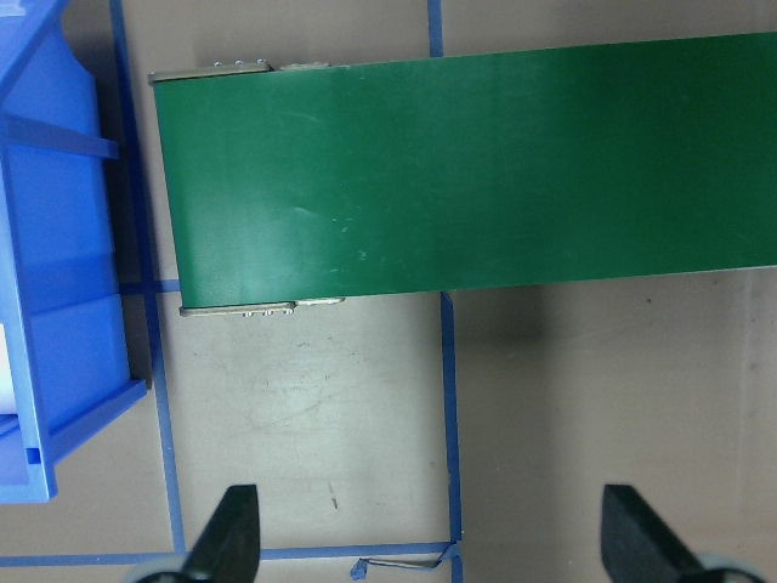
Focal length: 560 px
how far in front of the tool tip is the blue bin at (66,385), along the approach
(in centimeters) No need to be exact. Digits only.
21
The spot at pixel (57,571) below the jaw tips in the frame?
yes
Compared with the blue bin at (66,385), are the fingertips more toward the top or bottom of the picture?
bottom
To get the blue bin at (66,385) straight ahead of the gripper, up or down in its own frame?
down
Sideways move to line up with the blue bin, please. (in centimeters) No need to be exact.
left 23
